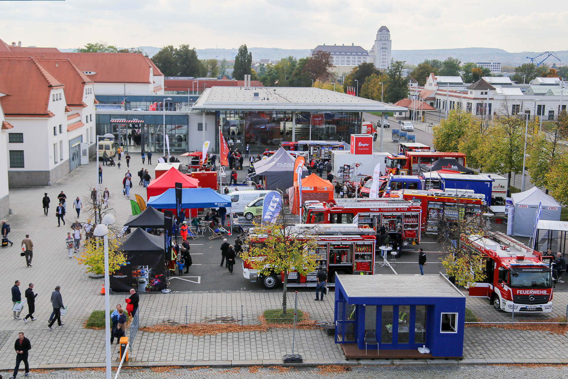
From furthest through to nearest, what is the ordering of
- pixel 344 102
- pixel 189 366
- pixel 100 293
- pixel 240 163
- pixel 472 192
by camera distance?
pixel 344 102 → pixel 240 163 → pixel 472 192 → pixel 100 293 → pixel 189 366

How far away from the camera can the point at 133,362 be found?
48.2 ft

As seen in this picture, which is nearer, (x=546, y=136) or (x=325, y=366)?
(x=325, y=366)

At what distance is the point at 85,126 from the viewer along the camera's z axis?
48658 millimetres

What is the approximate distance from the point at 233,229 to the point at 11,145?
61.6 ft

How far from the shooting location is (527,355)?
15.7 metres

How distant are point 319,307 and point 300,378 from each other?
4.83 metres

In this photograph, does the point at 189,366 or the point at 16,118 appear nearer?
the point at 189,366

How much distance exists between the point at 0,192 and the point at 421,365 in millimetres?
24046

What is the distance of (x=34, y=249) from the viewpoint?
972 inches

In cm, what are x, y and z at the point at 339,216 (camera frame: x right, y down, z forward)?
(259, 125, 2576)

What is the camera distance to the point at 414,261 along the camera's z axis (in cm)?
2448

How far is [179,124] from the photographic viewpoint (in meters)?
53.1

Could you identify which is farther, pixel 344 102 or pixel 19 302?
pixel 344 102

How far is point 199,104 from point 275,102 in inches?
285

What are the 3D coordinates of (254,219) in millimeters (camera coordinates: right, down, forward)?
(-1485, 1500, 28008)

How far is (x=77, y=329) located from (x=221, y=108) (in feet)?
114

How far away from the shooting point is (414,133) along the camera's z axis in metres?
74.1

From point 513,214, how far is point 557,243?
3057 mm

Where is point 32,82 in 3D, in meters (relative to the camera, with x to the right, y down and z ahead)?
(-17.22, -7.29, 37.86)

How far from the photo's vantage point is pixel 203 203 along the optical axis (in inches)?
1084

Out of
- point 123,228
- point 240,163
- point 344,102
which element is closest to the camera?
point 123,228

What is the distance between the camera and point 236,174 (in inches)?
1454
